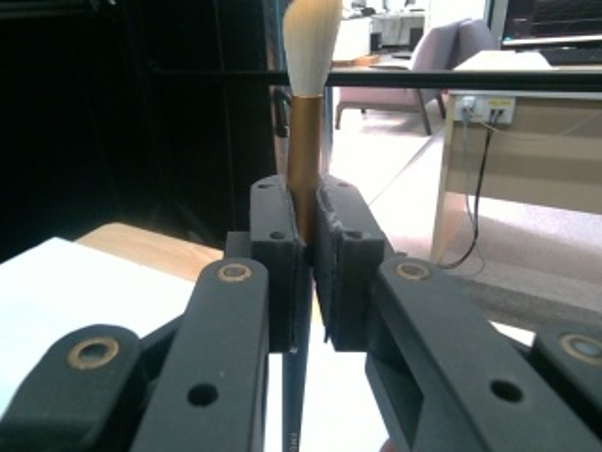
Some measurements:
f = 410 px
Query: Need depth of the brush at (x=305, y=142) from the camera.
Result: 9.5 centimetres
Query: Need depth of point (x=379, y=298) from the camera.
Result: 7.7 centimetres
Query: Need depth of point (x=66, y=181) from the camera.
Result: 137.7 centimetres
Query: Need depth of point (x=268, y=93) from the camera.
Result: 150.6 centimetres
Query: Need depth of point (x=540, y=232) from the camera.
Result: 191.7 centimetres
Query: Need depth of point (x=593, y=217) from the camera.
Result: 201.0 centimetres
